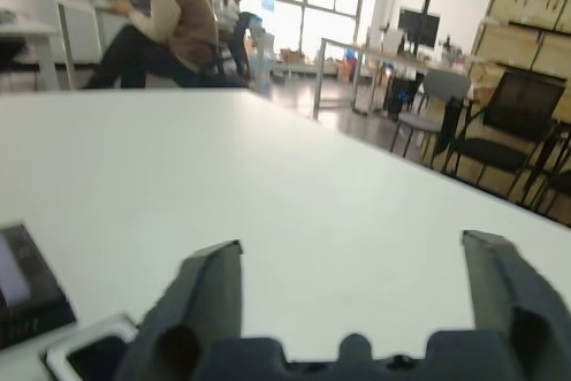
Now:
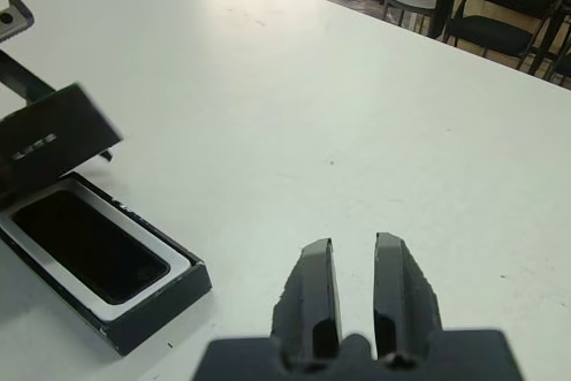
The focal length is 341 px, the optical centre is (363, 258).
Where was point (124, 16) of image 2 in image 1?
[172, 143]
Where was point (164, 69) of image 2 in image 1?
[200, 197]
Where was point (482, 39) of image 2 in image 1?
[482, 156]
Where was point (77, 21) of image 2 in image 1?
[130, 144]
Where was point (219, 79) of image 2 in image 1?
[247, 209]
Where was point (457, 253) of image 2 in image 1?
out of view
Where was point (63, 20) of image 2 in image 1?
[118, 142]
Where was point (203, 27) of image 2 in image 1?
[239, 156]
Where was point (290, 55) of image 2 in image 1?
[311, 186]
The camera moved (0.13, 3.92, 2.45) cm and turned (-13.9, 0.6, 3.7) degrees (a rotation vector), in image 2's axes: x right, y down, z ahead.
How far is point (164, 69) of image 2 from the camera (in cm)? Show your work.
In image 1: (200, 197)
Lens distortion: small
Corrected for the turn = (200, 197) rotated by (13.9, -0.6, -3.7) degrees = (177, 117)
Disparity in y = 117 - 69 = 48 px
Pixels from centre = 117 - 258 = -141 px
Depth = (focal length · move down - pixels from centre · move ahead) / disparity = (341 · 3.92 - (-141) · 2.45) / 48 = (1336.72 - (-345.45)) / 48 = 1682.17 / 48 = 35.0 cm
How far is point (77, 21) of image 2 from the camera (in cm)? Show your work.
In image 1: (130, 144)
Lens distortion: too large to triangulate
Estimated depth ≈ 39.9 cm
